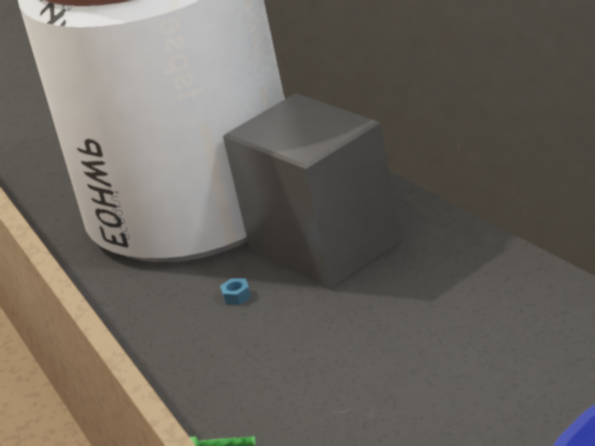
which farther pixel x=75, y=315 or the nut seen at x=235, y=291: The nut seen at x=235, y=291
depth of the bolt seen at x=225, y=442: 52.5 centimeters
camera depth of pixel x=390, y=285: 58.9 centimeters
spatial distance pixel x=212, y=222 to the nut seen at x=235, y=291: 3.4 centimeters
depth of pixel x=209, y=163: 60.4 centimeters
